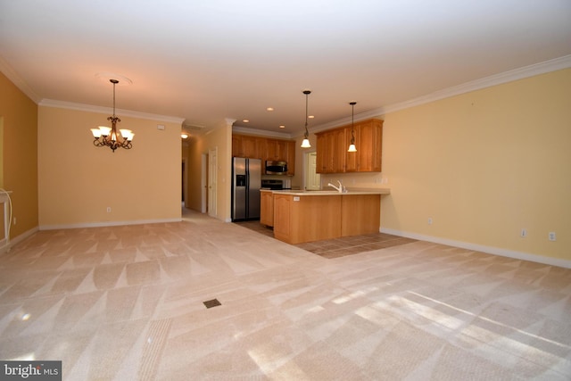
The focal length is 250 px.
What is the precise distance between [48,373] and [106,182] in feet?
17.7

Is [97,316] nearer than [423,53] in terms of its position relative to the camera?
Yes

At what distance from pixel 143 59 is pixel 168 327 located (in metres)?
3.31

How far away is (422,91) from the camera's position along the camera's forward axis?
4.52m

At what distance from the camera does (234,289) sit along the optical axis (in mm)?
2561

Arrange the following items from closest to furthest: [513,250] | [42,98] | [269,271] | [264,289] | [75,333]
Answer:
1. [75,333]
2. [264,289]
3. [269,271]
4. [513,250]
5. [42,98]

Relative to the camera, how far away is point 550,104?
11.2 ft

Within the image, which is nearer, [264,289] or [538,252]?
[264,289]

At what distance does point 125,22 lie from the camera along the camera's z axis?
2609 millimetres

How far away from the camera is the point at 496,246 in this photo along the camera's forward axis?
12.9ft

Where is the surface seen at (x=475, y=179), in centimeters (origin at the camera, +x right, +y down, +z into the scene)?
(311, -17, 414)

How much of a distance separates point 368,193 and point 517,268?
2554 mm

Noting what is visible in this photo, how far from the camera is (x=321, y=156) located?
6805 mm

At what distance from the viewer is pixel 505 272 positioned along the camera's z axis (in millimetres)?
3127

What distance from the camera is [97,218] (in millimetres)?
5809

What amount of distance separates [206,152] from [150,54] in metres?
5.12

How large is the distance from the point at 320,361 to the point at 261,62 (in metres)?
3.41

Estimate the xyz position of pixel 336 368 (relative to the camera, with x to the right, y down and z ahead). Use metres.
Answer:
(0.30, 1.04, 1.48)

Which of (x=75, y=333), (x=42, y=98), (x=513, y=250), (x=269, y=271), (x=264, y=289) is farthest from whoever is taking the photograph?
(x=42, y=98)

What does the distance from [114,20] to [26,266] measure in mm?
3044

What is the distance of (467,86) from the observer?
4156 millimetres

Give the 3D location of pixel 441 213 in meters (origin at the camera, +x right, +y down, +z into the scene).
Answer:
(2.82, 0.42, 4.60)
